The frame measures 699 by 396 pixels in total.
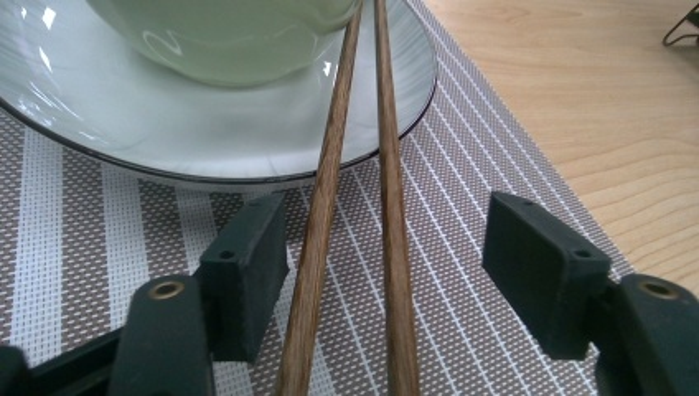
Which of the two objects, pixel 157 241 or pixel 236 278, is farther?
pixel 157 241

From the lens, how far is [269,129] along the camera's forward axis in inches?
5.90

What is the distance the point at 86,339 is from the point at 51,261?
1.08 inches

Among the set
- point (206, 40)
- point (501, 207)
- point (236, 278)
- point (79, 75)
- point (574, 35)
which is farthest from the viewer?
point (574, 35)

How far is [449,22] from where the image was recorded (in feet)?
0.850

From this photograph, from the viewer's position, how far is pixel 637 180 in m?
0.209

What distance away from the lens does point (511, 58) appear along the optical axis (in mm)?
252

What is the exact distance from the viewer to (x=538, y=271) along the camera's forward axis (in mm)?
76

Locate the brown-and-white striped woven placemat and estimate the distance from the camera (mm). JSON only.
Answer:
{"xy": [75, 248], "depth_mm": 111}

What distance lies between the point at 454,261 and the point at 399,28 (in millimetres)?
122

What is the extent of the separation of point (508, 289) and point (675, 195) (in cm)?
19.9

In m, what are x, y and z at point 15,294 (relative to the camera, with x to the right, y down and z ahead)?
(-0.095, 0.027, 0.101)

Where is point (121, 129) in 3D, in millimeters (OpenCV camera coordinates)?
(-83, -25, 128)

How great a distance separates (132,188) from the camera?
12.7 centimetres

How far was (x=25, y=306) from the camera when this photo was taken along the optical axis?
0.327 feet

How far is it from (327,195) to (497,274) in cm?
4.8

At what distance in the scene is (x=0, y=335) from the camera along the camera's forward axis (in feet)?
0.312

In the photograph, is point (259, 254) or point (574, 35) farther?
point (574, 35)

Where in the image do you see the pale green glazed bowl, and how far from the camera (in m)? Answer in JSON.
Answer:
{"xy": [223, 42], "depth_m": 0.117}
